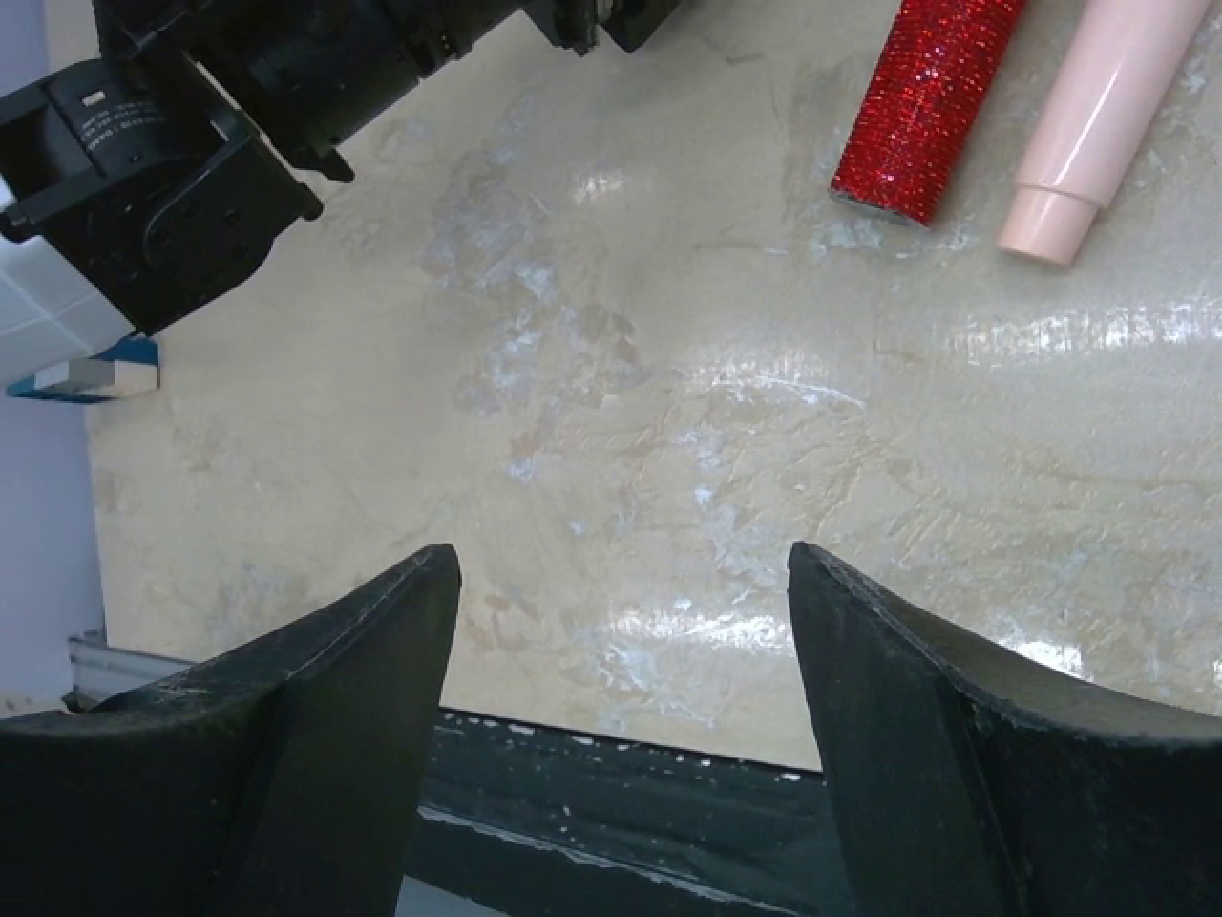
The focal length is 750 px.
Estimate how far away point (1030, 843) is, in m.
0.061
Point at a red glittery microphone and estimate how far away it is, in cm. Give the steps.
Pixel: (940, 62)
Edge pixels: (875, 76), (974, 116)
Size in pixels = √((974 - 875)² + (116 - 76)²) = 107 px
Physical size ≈ 3.7 cm
Depth = focal length × physical size / size in pixels = 750 × 3.7 / 107 = 25.9 cm
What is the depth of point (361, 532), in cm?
48.7
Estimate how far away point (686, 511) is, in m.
0.353
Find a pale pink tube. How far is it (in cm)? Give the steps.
Pixel: (1131, 42)
Edge pixels: (1051, 98), (1141, 141)
Size in pixels = √((1141 - 1051)² + (141 - 98)²) = 100 px
Physical size ≈ 3.0 cm
Depth = focal length × physical size / size in pixels = 750 × 3.0 / 100 = 22.5 cm
